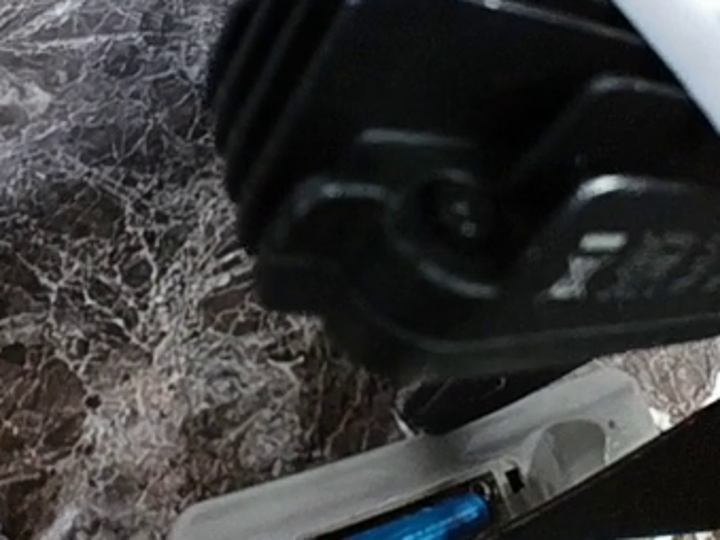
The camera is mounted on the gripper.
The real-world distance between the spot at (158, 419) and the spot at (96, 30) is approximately 0.11 m.
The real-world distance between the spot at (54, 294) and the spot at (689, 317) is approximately 0.14 m.
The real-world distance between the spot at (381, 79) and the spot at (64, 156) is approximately 0.15 m.
